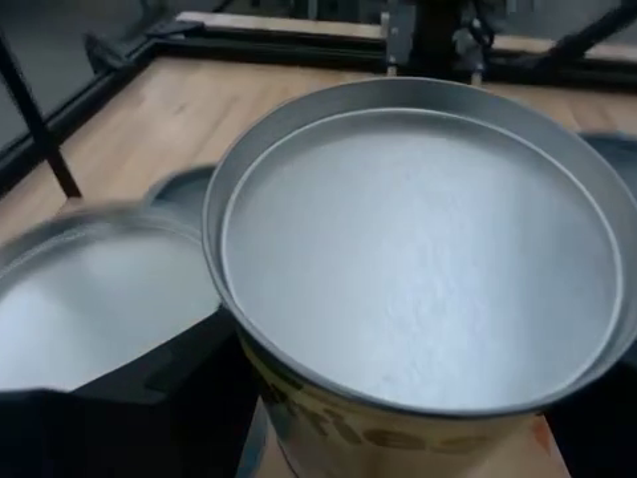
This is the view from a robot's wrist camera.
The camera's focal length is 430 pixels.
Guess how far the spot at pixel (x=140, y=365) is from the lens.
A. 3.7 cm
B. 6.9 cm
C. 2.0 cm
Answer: B
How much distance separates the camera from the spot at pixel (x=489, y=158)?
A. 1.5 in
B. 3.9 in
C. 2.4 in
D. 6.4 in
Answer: B
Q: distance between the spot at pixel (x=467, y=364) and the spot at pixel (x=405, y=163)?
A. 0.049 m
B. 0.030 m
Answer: A
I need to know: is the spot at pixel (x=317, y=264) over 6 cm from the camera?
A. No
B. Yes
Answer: B
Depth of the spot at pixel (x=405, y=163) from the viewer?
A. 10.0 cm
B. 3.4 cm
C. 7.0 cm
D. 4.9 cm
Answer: A
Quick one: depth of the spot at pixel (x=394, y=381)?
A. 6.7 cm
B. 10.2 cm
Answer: A
